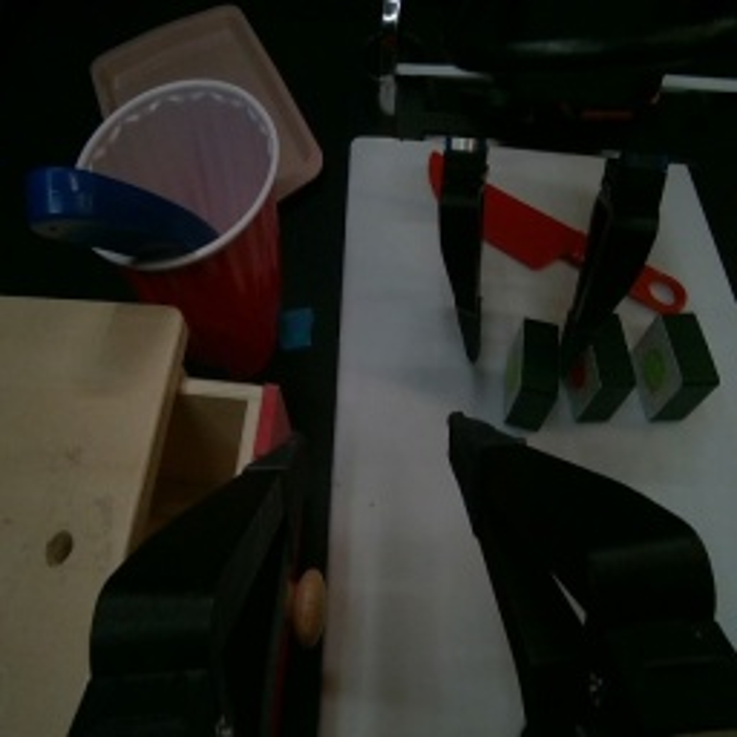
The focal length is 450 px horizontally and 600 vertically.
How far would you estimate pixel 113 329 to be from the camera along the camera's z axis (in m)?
0.159

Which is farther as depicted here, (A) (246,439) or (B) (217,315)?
(B) (217,315)

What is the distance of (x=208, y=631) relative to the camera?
0.224 ft

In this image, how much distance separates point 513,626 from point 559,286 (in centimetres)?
20.8

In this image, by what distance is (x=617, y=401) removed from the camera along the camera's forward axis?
22.5cm

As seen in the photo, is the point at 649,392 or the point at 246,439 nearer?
the point at 246,439

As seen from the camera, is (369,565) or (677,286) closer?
(369,565)

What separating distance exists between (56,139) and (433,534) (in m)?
0.360

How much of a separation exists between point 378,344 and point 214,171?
11.5 centimetres

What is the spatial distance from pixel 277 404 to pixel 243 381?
0.103 metres

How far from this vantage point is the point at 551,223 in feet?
0.952

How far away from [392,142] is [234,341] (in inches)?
7.01

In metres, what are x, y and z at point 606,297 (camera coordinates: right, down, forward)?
(0.106, -0.026, 0.198)

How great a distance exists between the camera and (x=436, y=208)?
301 millimetres

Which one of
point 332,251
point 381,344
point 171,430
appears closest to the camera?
point 171,430

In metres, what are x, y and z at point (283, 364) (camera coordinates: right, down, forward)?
(-0.050, -0.006, 0.262)

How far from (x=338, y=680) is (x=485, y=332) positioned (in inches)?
6.36

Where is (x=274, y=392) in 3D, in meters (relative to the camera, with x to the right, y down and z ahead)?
(-0.034, 0.004, 0.159)

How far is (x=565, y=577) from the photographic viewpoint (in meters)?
0.080

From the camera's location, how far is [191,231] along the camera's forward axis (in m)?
0.171

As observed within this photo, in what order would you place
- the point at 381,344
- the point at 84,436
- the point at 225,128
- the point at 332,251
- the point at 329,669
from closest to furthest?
the point at 84,436 → the point at 329,669 → the point at 225,128 → the point at 381,344 → the point at 332,251

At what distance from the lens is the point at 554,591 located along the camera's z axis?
10.9 centimetres

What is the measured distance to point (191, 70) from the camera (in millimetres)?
368
